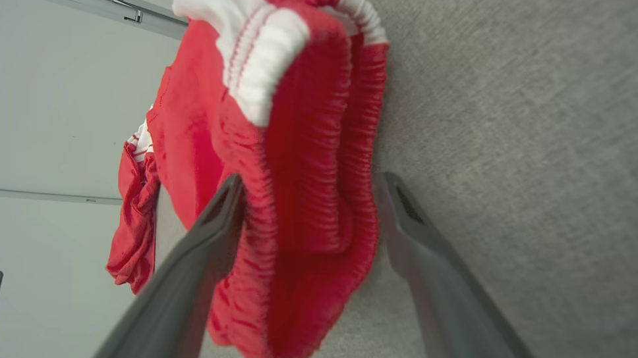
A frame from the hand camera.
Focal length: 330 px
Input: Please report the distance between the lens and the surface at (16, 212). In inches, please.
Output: It's about 42.8 in away.
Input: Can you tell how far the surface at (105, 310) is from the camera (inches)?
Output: 45.9 in.
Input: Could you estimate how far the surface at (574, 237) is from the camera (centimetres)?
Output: 7.8 cm from the camera.
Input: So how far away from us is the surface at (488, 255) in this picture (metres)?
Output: 0.094 m.
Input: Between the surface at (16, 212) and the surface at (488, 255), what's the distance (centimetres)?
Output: Around 150.2 cm.
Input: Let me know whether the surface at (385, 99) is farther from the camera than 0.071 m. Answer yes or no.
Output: Yes.
